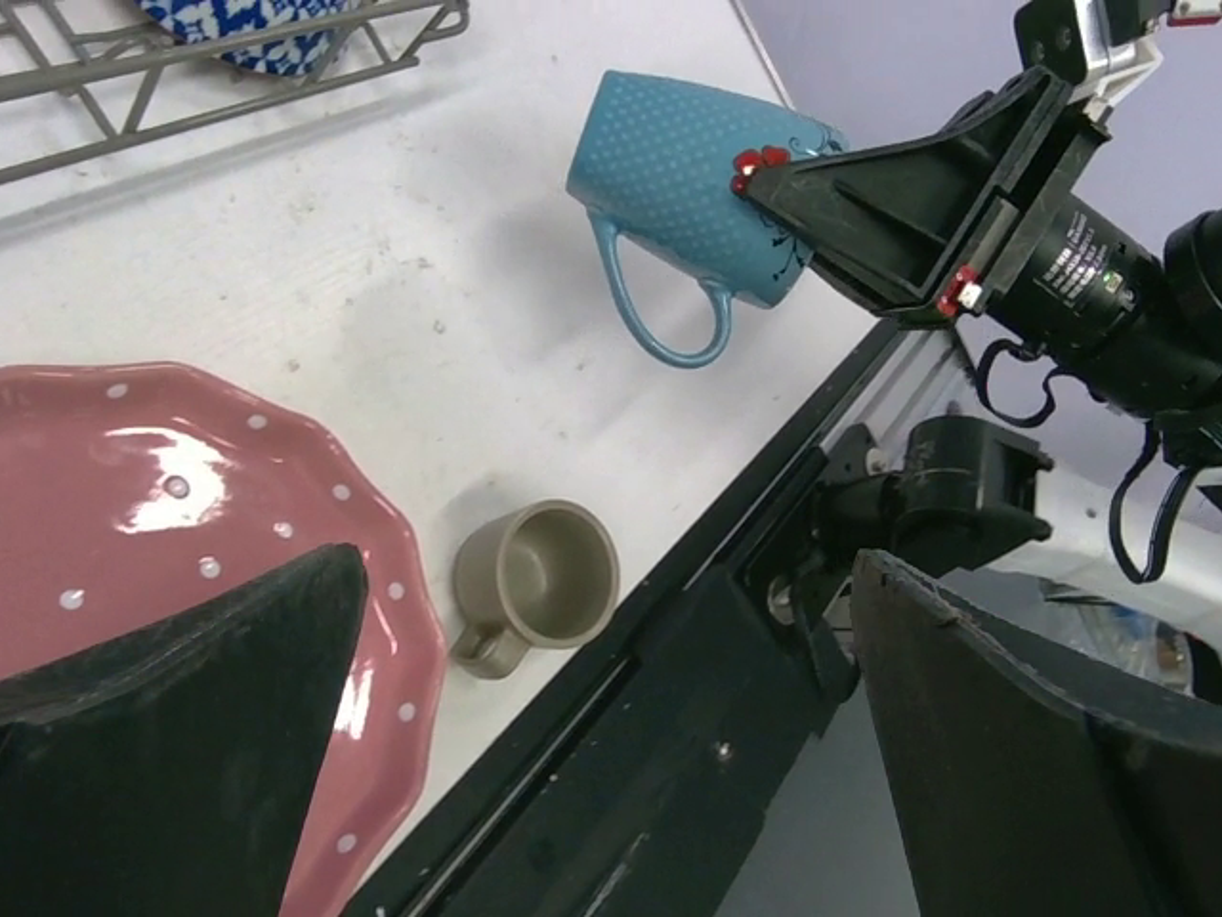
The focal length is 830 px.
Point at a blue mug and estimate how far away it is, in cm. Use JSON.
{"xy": [674, 134], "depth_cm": 32.2}
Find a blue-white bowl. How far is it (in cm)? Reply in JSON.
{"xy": [291, 58], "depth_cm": 35.9}
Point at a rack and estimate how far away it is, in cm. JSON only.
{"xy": [50, 67], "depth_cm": 31.8}
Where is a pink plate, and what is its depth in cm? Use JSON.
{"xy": [88, 495], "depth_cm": 26.4}
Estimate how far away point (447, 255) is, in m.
0.43
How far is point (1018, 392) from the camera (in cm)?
75.3
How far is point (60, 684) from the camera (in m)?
0.08
